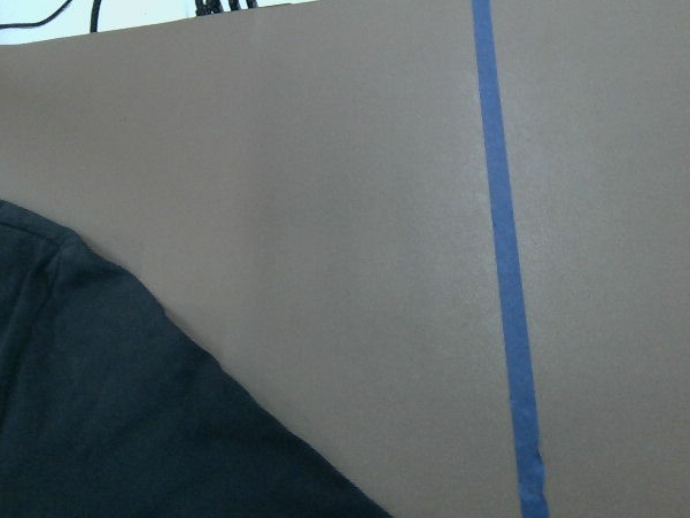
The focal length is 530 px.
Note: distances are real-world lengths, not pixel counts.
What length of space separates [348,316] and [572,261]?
10.3cm

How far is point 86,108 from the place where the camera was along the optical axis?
330mm

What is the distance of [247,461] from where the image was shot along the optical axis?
0.223m

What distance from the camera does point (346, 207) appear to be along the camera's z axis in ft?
0.878

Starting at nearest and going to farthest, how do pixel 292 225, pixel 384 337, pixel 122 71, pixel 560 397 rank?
pixel 560 397, pixel 384 337, pixel 292 225, pixel 122 71

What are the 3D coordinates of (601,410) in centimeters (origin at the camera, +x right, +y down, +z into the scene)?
(10.0, 5.9, 20.8)

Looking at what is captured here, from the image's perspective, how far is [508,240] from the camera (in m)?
0.245

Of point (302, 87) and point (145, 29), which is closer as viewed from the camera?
point (302, 87)

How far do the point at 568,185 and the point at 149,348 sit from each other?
0.700ft

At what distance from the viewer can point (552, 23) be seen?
0.964 ft

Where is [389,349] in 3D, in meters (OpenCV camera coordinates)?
(0.020, 0.040, 0.233)

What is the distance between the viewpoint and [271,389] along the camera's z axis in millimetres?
235

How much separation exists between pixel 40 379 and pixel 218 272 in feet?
0.314

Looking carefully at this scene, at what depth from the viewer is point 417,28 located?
0.310m

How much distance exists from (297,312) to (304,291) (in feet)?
0.037

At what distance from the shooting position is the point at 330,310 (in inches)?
9.68

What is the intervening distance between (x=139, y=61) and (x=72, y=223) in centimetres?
11.8

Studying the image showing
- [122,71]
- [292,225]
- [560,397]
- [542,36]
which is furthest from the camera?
[122,71]

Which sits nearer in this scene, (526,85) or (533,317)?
(533,317)

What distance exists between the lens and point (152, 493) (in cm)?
22.5

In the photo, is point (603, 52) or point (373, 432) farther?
point (603, 52)

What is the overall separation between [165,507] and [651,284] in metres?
0.225

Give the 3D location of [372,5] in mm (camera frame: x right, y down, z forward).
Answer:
(17, -155, 325)
